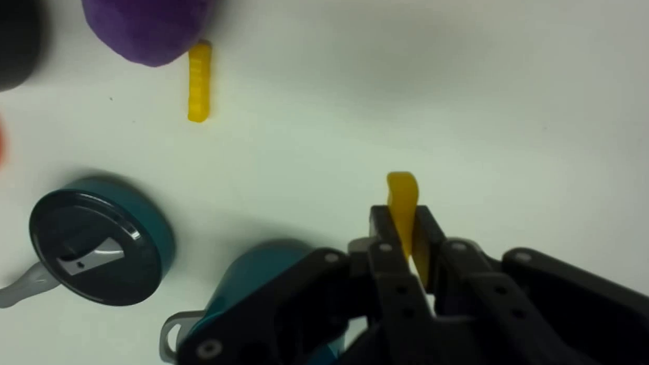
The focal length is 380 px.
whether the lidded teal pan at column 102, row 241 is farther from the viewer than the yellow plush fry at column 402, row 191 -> Yes.
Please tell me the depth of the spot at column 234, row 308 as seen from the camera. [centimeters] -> About 10 centimeters.
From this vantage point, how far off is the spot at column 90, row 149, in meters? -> About 0.30 meters.
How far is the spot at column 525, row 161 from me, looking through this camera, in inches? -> About 10 inches.
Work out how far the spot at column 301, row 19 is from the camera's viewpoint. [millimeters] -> About 234 millimeters.
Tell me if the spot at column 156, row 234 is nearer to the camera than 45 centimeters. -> Yes.
